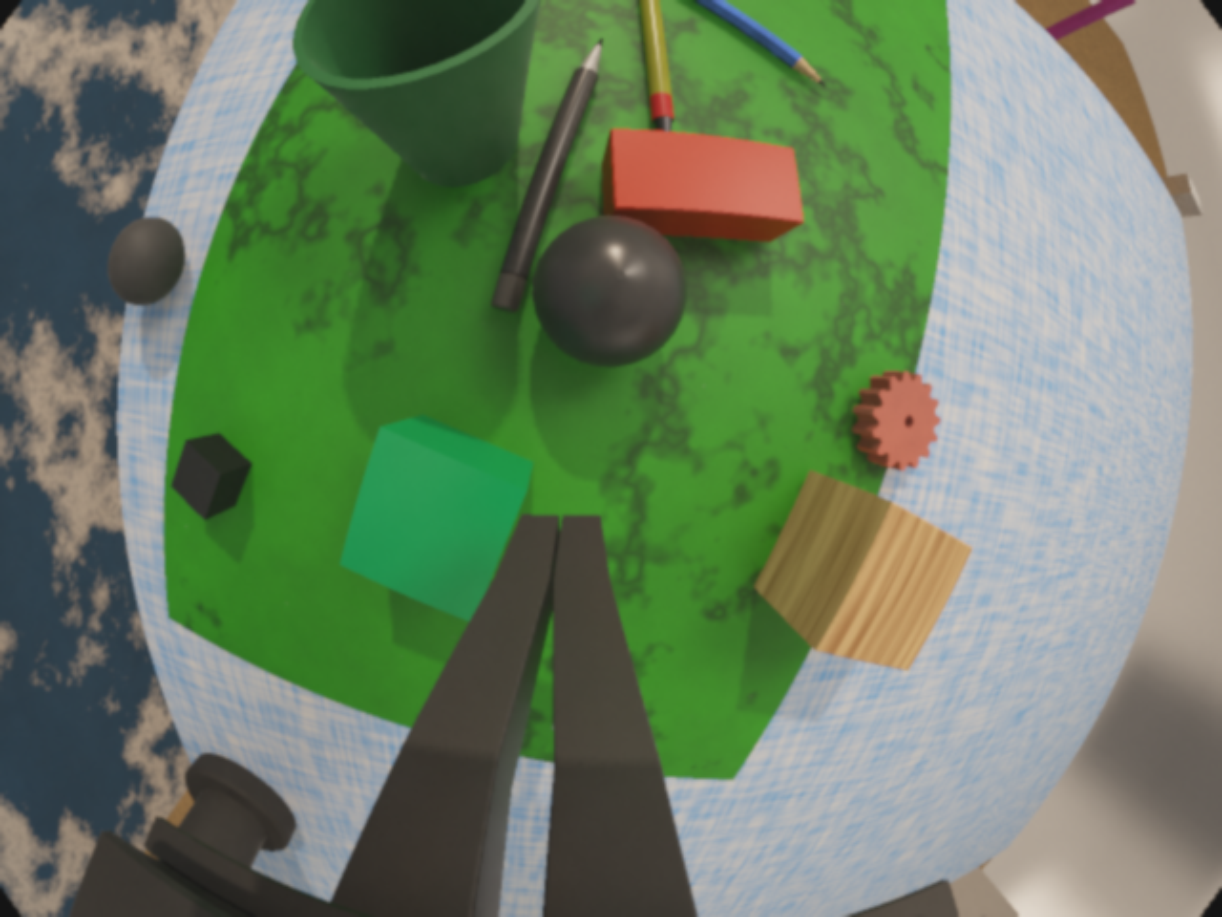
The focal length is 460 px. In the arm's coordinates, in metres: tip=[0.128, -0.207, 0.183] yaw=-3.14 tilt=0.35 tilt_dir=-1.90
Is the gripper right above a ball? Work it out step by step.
Ball: pixel (610, 291)
Where the gripper would land: (557, 462)
Gap right in the image ~ 0.014 m
Gap up in the image ~ 0.059 m
Image right, in the arm's axes = (cos(yaw), sin(yaw)) = (cos(-3.14), sin(-3.14)) = (-1.000, -0.002)
Image up, in the arm's axes = (-sin(yaw), cos(yaw)) = (0.002, -1.000)
Move = gap right * image right + gap up * image up = 0.014 * (-1.000, -0.002) + 0.059 * (0.002, -1.000) = (-0.014, -0.059) m
Goal = tip + move = (0.128, -0.207) + (-0.014, -0.059) = (0.114, -0.266) m
Distance to move = sqrt((-0.014)**2 + (-0.059)**2) = 0.061 m
Lined up (within 0.02 m)? 0.061 >= 0.02, so no
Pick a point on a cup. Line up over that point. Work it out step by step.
Cup: pixel (436, 102)
Where the gripper would land: (557, 462)
Gap right in the image ~ -0.034 m
Gap up in the image ~ 0.108 m
Image right, in the arm's axes = (cos(yaw), sin(yaw)) = (cos(-3.14), sin(-3.14)) = (-1.000, -0.002)
Image up, in the arm's axes = (-sin(yaw), cos(yaw)) = (0.002, -1.000)
Move = gap right * image right + gap up * image up = -0.034 * (-1.000, -0.002) + 0.108 * (0.002, -1.000) = (0.034, -0.108) m
Goal = tip + move = (0.128, -0.207) + (0.034, -0.108) = (0.162, -0.315) m
Distance to move = sqrt(0.034**2 + (-0.108)**2) = 0.113 m
Lined up to begin with (within 0.02 m)? 0.113 >= 0.02, so no
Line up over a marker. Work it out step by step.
Marker: pixel (545, 186)
Where the gripper would land: (557, 462)
Gap right in the image ~ -0.006 m
Gap up in the image ~ 0.109 m
Image right, in the arm's axes = (cos(yaw), sin(yaw)) = (cos(-3.14), sin(-3.14)) = (-1.000, -0.002)
Image up, in the arm's axes = (-sin(yaw), cos(yaw)) = (0.002, -1.000)
Move = gap right * image right + gap up * image up = -0.006 * (-1.000, -0.002) + 0.109 * (0.002, -1.000) = (0.006, -0.109) m
Goal = tip + move = (0.128, -0.207) + (0.006, -0.109) = (0.134, -0.316) m
Distance to move = sqrt(0.006**2 + (-0.109)**2) = 0.109 m
Lined up to begin with (within 0.02 m)? 0.109 >= 0.02, so no
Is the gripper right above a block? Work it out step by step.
Block: pixel (434, 512)
Where the gripper would land: (557, 462)
Gap right in the image ~ -0.039 m
Gap up in the image ~ -0.006 m
Image right, in the arm's axes = (cos(yaw), sin(yaw)) = (cos(-3.14), sin(-3.14)) = (-1.000, -0.002)
Image up, in the arm's axes = (-sin(yaw), cos(yaw)) = (0.002, -1.000)
Move = gap right * image right + gap up * image up = -0.039 * (-1.000, -0.002) + (-0.006) * (0.002, -1.000) = (0.039, 0.006) m
Goal = tip + move = (0.128, -0.207) + (0.039, 0.006) = (0.167, -0.201) m
Distance to move = sqrt(0.039**2 + 0.006**2) = 0.039 m
Lined up (within 0.02 m)? 0.039 >= 0.02, so no
